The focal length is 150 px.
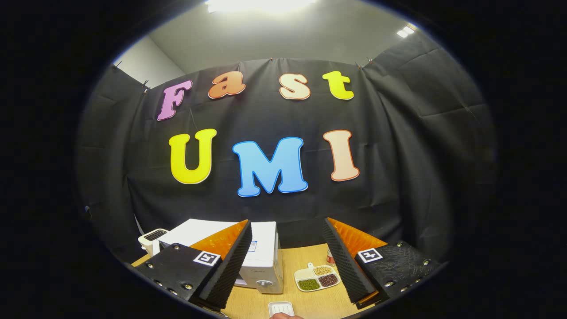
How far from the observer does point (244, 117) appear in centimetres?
67.9

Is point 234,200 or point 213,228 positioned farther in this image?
point 234,200

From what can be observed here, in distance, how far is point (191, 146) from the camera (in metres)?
0.632

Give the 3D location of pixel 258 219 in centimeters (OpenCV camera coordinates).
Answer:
(-13.6, 33.1, 66.7)

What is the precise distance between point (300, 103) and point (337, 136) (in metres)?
0.293

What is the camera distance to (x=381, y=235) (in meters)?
0.592

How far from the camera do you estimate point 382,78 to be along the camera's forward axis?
0.613 metres

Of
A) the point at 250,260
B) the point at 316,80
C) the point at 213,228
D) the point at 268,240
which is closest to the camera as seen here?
the point at 250,260

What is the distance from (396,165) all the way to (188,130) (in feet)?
3.993

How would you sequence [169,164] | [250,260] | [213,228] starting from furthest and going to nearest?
[169,164] > [213,228] > [250,260]

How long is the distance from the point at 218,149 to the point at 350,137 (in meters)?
0.717

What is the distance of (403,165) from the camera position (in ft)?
1.929

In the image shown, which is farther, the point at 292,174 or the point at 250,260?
the point at 292,174

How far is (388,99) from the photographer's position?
25.18 inches

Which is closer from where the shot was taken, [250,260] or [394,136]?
[250,260]

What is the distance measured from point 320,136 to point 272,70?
569 millimetres

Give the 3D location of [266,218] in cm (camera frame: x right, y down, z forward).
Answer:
(-9.4, 32.7, 67.1)

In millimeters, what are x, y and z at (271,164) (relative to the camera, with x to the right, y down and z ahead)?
(-64, 12, 689)

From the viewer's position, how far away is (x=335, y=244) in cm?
9.9

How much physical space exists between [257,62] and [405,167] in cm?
117.5

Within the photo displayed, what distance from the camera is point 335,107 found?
0.742 m

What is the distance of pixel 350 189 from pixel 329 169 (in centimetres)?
17.4

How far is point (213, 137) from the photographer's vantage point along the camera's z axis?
65.3 centimetres
